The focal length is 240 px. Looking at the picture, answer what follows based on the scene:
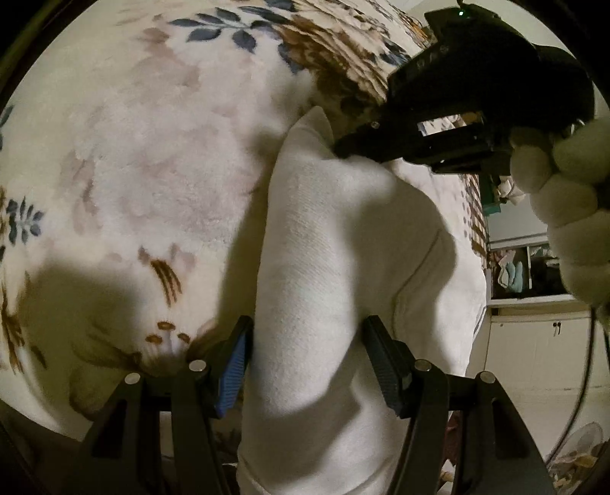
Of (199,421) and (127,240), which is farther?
(127,240)

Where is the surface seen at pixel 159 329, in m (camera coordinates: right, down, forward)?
(-0.073, 0.035, 0.095)

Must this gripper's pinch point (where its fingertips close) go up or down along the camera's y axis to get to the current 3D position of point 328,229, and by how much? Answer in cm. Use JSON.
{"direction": "up", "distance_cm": 4.8}

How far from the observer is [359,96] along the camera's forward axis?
156 millimetres

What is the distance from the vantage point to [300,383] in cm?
9.0

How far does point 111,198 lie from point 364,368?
5.94 inches

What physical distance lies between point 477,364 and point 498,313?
1.896ft

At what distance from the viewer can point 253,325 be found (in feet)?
0.356

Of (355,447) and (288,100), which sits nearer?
(355,447)

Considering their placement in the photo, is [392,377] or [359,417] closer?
[392,377]

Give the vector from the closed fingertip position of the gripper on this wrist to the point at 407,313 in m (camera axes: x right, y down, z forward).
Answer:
(0.065, 0.000, 0.003)

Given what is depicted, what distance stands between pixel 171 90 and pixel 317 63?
11.7 cm

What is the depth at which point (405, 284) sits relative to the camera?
136 mm

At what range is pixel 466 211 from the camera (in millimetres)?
255

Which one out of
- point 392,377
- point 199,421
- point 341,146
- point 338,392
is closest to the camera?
point 199,421

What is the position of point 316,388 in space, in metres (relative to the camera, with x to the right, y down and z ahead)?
(0.005, 0.059, 0.093)

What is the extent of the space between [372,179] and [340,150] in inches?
0.99

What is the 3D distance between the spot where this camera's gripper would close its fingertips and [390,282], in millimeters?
55

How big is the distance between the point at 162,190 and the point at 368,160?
113 mm

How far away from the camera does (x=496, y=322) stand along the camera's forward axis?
5.585 ft

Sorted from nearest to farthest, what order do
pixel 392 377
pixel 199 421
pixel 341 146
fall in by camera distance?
pixel 199 421 < pixel 392 377 < pixel 341 146

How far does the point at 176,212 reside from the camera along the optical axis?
9.7 cm

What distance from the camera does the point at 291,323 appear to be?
9.5cm

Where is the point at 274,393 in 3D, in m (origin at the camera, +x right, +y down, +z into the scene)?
(-0.013, 0.060, 0.089)

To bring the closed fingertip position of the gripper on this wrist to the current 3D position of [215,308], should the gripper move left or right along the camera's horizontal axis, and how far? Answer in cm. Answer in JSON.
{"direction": "left", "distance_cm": 4.6}

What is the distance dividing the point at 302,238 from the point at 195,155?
0.067 metres

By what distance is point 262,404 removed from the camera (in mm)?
89
